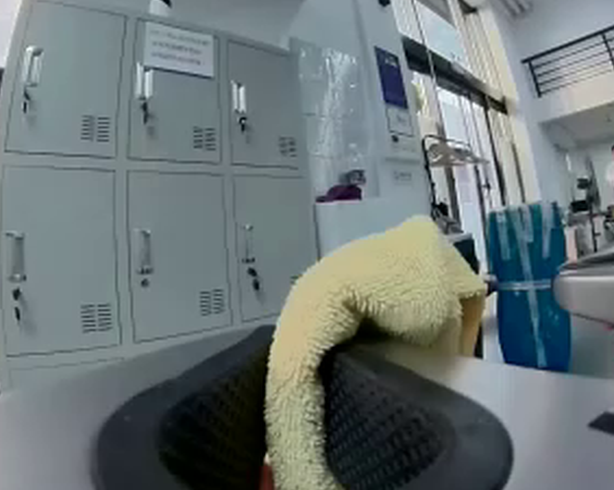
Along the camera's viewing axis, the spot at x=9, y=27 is 899 millimeters out.
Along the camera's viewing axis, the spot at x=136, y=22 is 706 millimeters out.
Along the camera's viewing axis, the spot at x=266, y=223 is 977 millimeters out.
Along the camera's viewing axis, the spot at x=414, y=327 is 107 millimeters out.
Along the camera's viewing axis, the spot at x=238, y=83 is 917 millimeters out.
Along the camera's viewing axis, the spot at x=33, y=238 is 592 millimeters out.
